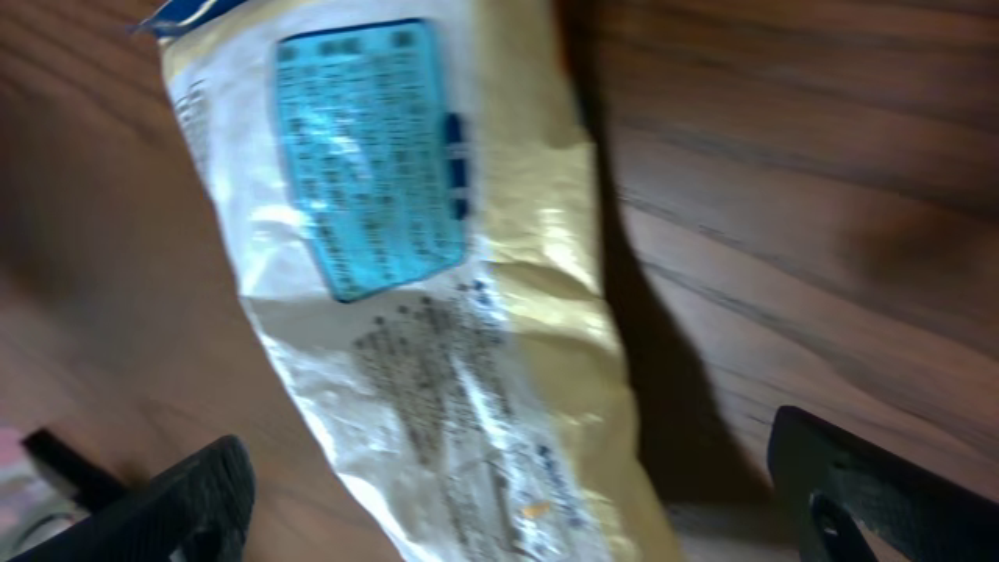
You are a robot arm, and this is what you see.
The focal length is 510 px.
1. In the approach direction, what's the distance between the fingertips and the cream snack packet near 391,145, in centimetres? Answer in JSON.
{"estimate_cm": 3.5}
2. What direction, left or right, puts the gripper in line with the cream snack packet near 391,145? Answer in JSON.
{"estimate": "left"}
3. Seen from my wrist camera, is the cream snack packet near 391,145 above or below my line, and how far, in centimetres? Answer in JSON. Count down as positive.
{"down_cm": -5.3}
